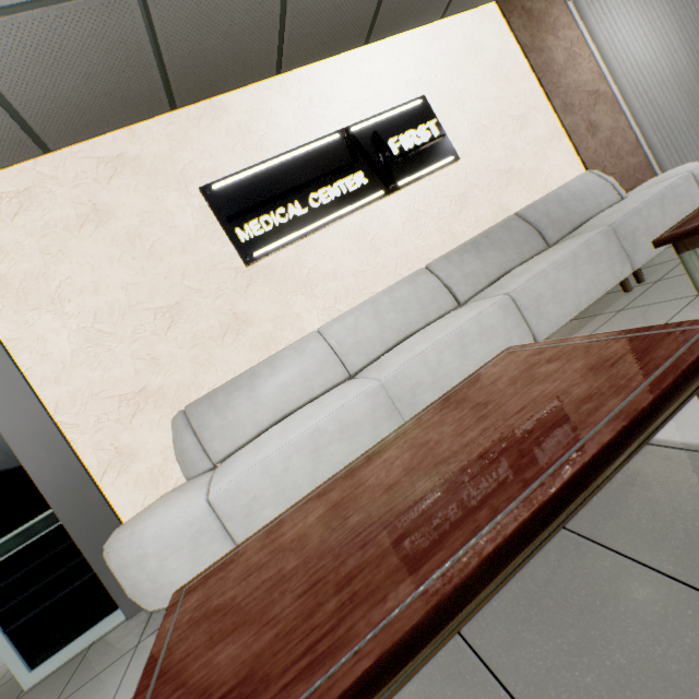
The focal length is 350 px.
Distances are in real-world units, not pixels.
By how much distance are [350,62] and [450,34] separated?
1.30m

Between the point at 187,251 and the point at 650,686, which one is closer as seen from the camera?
the point at 650,686

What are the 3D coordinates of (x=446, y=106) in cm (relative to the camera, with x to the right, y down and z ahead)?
(102, -257, 370)

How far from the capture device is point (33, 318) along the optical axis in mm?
2557

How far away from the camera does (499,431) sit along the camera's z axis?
0.94 m

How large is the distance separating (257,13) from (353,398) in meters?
2.87

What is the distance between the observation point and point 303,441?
2.09 m

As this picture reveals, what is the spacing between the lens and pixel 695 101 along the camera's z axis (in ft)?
15.1

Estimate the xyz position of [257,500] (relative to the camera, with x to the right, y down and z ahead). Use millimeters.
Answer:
(-523, 857, 1979)

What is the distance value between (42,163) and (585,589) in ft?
13.2

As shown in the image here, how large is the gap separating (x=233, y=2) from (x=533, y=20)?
12.4ft

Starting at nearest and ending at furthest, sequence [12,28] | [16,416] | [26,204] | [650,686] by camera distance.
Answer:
1. [650,686]
2. [12,28]
3. [16,416]
4. [26,204]

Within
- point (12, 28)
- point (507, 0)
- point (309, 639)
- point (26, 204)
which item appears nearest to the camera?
point (309, 639)

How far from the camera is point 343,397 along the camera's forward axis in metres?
2.27

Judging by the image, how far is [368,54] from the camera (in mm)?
3508

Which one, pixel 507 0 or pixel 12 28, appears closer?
pixel 12 28

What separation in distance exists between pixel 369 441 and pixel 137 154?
2929mm

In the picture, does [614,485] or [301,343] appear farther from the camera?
[301,343]

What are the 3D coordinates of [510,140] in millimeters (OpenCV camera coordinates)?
(1788, -2321, 3879)

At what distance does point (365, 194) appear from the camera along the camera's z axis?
329 cm

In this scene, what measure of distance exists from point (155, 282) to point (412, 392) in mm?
2185

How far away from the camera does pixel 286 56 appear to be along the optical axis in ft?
10.0

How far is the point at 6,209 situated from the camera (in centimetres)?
258
